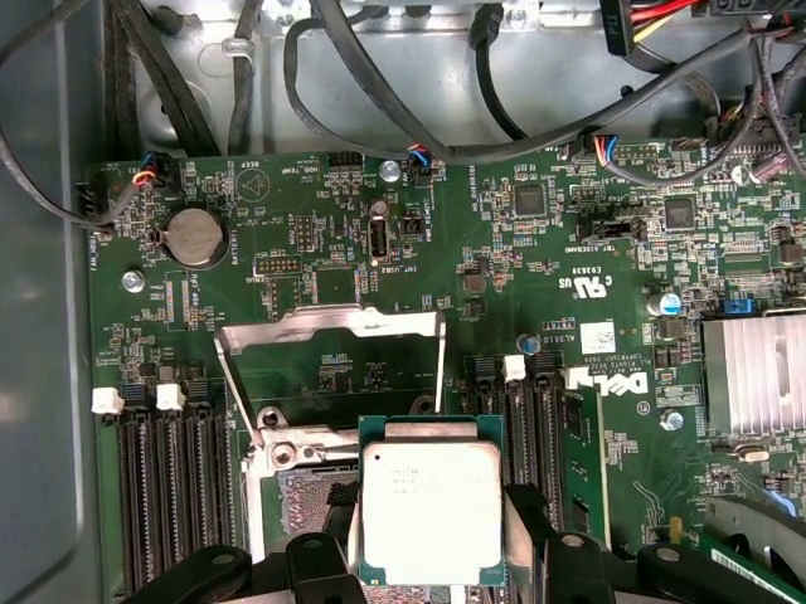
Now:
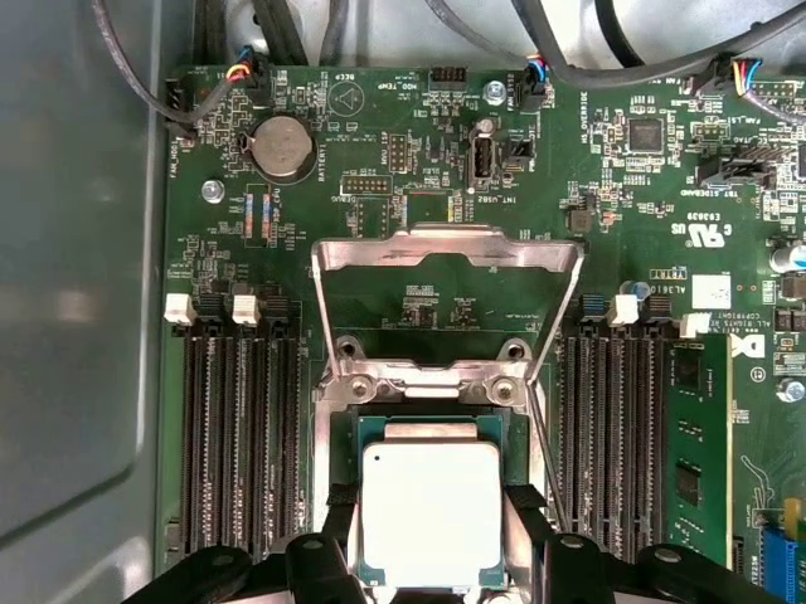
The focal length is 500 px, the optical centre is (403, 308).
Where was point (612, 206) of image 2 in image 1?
[504, 268]
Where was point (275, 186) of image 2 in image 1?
[192, 272]
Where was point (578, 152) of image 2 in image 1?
[470, 220]
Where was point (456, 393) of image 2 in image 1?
hidden
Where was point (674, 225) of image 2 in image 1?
[561, 280]
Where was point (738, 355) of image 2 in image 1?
[625, 392]
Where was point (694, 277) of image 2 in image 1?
[582, 326]
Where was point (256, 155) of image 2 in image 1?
[170, 246]
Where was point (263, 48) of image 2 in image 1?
[174, 136]
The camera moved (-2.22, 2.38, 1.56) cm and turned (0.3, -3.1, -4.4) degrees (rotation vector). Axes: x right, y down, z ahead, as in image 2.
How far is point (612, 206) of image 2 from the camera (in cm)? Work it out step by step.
Match in image 1: (504, 268)
Lens distortion: small
With the camera's turn undone = (504, 268) rotated by (-0.3, 3.1, 4.4) degrees = (535, 279)
Disparity in x = 535 - 612 = -77 px
Pixels from centre = 535 - 403 = 132 px
Depth = (focal length · move right - pixels from centre · move ahead) / disparity = (500 · (-2.22) - 132 · 1.56) / (-77) = (-1110 - 205.92) / (-77) = -1315.92 / (-77) = 17.1 cm
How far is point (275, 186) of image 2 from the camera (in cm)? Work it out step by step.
Match in image 1: (192, 272)
Lens distortion: small
With the camera's turn undone = (192, 272) rotated by (-0.3, 3.1, 4.4) degrees = (226, 261)
Disparity in y = 261 - 186 = 75 px
Pixels from centre = 261 - 308 = -47 px
Depth = (focal length · move down - pixels from centre · move ahead) / disparity = (500 · 2.38 - (-47) · 1.56) / 75 = (1190 - (-73.32)) / 75 = 1263.32 / 75 = 16.8 cm
